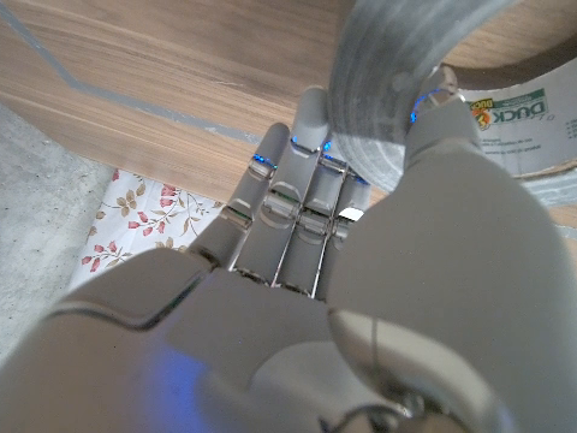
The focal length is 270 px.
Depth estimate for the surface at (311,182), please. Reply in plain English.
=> Roughly 129 mm from the viewpoint.
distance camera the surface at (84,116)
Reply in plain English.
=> Somewhere near 355 mm.
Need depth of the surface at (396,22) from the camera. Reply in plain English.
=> Its depth is about 68 mm.
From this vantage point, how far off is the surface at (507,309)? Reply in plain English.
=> Around 43 mm.
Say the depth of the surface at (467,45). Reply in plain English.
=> Roughly 129 mm.
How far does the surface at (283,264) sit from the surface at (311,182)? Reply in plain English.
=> 40 mm
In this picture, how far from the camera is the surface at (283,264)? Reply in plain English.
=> It's about 112 mm away.
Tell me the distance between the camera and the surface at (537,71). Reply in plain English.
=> Roughly 126 mm.
